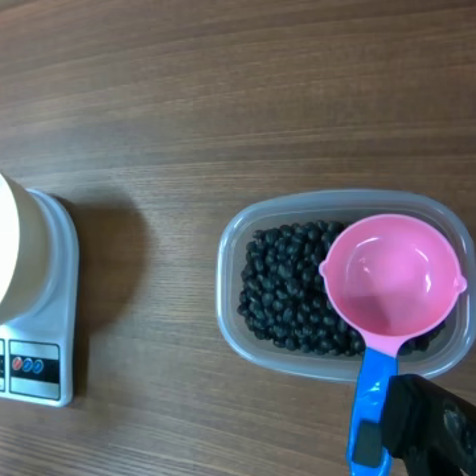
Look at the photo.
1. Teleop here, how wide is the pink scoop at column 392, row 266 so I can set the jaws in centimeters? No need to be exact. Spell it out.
Seven centimetres.
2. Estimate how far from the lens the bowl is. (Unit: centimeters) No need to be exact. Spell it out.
Twenty-nine centimetres.
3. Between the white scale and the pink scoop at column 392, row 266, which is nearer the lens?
The pink scoop.
